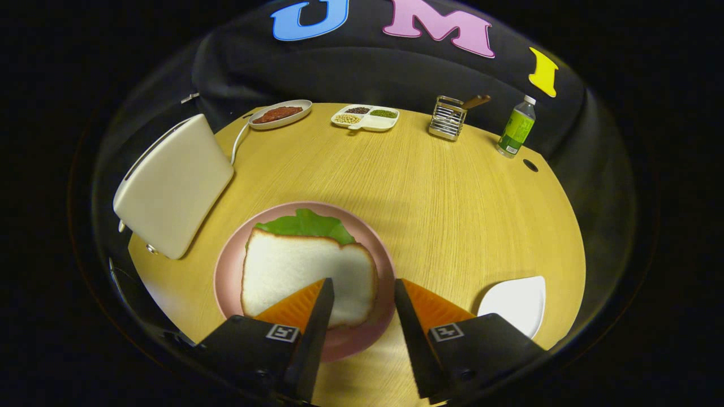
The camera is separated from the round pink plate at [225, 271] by 157 millimeters.
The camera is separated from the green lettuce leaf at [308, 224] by 202 millimeters.
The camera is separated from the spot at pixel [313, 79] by 467 millimeters.
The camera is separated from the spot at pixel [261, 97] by 542 millimeters.
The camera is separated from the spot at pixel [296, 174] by 292 millimeters.
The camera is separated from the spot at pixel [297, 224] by 202 millimeters.
